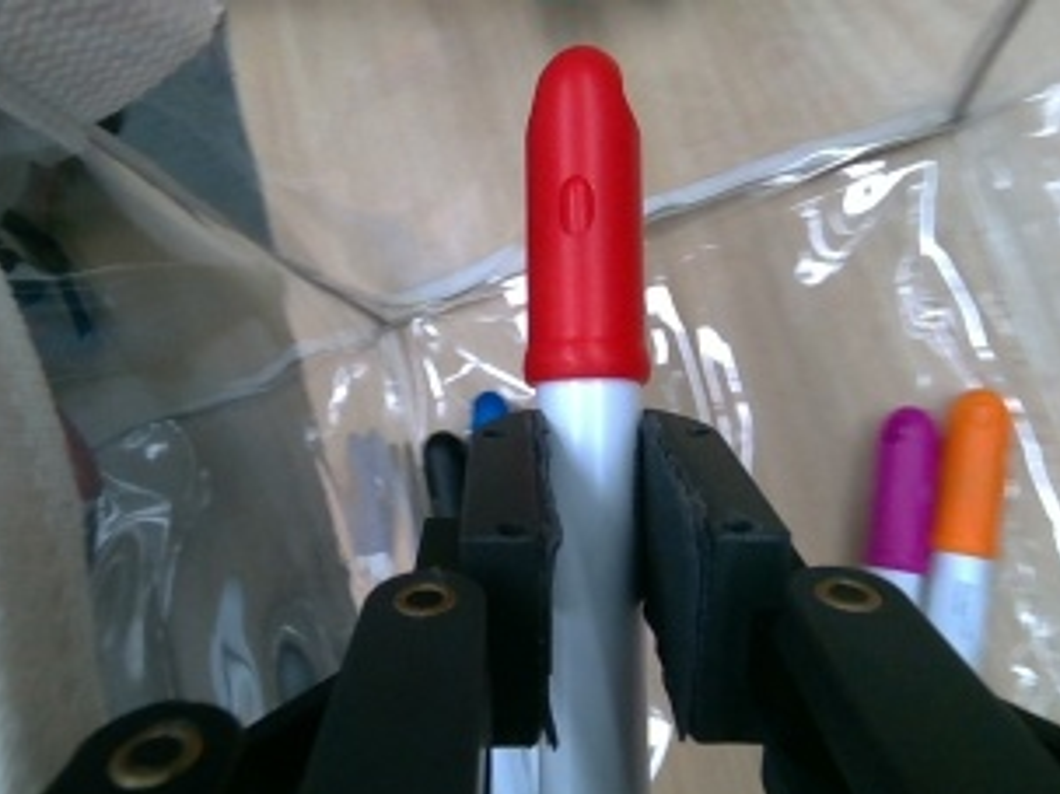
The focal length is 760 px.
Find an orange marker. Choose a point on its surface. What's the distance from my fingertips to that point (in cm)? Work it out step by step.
Where the fingertips would meet: at (583, 464), depth: about 11.2 cm
Orange marker: at (974, 449), depth: about 20.9 cm
Forward = object depth - fingertip depth = 20.9 - 11.2 = 9.7 cm
Right of the fingertips: about 11.6 cm
Down from the fingertips: about 0.2 cm
Total distance = sqrt(forward^2 + right^2 + down^2) = sqrt(9.7^2 + 11.6^2 + 0.2^2) = 15.1 cm
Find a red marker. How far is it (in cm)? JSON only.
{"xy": [582, 190], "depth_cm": 10.5}
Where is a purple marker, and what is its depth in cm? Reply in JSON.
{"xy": [897, 550], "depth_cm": 20.9}
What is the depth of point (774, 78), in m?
0.252
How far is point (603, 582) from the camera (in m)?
0.094
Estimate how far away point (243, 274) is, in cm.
28.9
